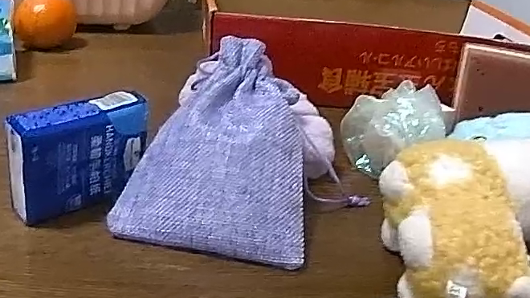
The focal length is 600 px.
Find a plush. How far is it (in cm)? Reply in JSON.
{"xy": [452, 226], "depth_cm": 21.5}
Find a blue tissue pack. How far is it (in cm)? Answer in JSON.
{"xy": [73, 157], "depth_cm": 29.4}
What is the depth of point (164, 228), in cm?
28.4
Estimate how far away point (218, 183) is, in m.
0.283
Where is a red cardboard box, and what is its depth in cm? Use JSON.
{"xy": [336, 40], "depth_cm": 44.4}
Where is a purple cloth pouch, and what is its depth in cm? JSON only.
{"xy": [216, 181], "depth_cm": 28.3}
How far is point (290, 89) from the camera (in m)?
0.345
